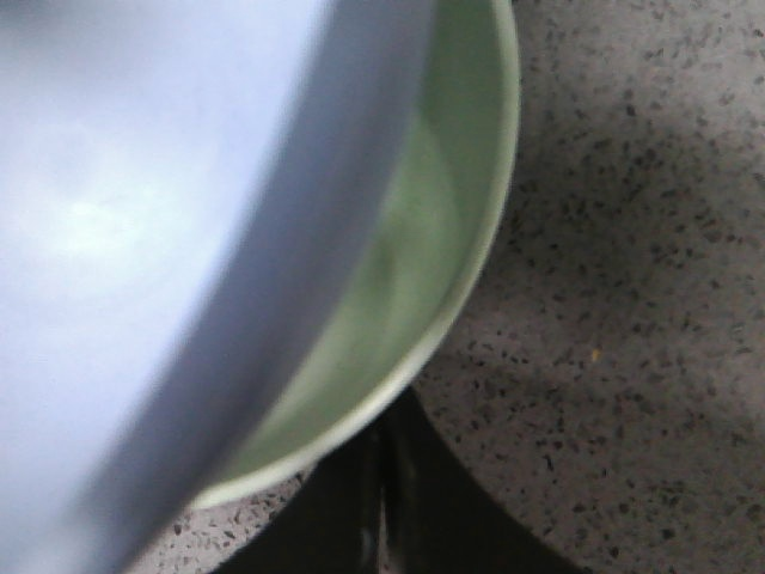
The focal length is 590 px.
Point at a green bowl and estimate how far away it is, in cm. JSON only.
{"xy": [412, 281], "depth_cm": 12.8}
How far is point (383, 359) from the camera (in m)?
0.103
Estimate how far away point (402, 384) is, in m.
0.089
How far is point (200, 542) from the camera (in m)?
0.152
